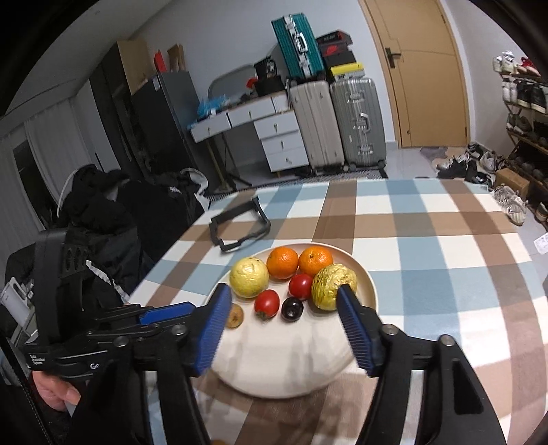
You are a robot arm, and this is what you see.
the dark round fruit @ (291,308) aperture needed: 2.3 centimeters
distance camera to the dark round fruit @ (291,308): 20.7 centimeters
